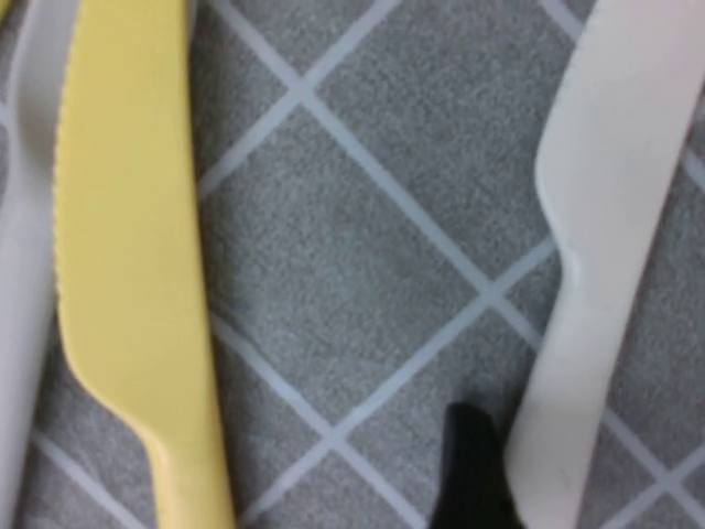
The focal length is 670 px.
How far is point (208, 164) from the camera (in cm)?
11.4
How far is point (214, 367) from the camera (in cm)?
12.0
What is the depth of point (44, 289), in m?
0.11
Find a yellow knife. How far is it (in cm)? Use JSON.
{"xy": [128, 254], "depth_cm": 10.7}
